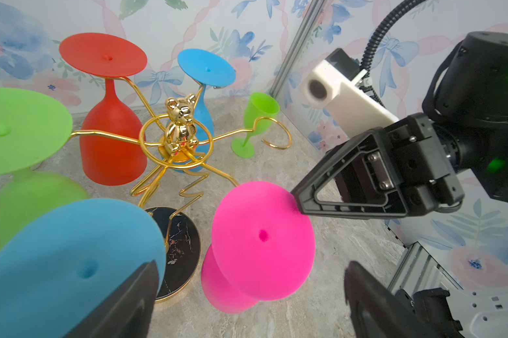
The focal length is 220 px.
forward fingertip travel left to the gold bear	12 cm.
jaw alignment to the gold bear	Left 6 cm and up 1 cm.
